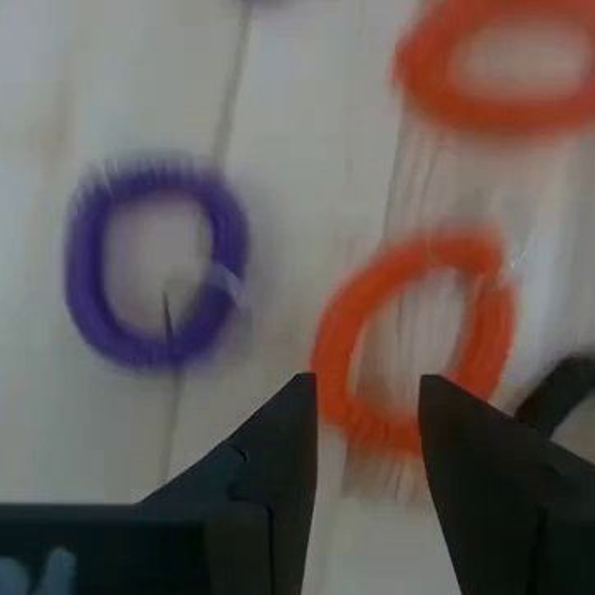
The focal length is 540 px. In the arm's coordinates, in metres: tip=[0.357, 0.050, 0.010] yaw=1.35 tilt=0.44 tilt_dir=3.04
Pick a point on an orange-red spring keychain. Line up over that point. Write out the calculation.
Orange-red spring keychain: at (493, 114)
Where the gripper would land: (367, 381)
Error right in the image ≈ 0.032 m
Error up in the image ≈ 0.067 m
Image right, in the arm's axes = (cos(yaw), sin(yaw)) = (cos(1.35), sin(1.35)) = (0.219, 0.976)
Image up, in the arm's axes = (-sin(yaw), cos(yaw)) = (-0.976, 0.219)
Move = error right × image right + error up × image up = 0.032 × (0.219, 0.976) + 0.067 × (-0.976, 0.219) = (-0.058, 0.046) m
Target = tip + move = (0.357, 0.050) + (-0.058, 0.046) = (0.299, 0.096) m
Length of the move = √((-0.058)² + 0.046²) = 0.074 m
Lined up before moving (within 0.02 m)? 0.074 ≥ 0.02, so no
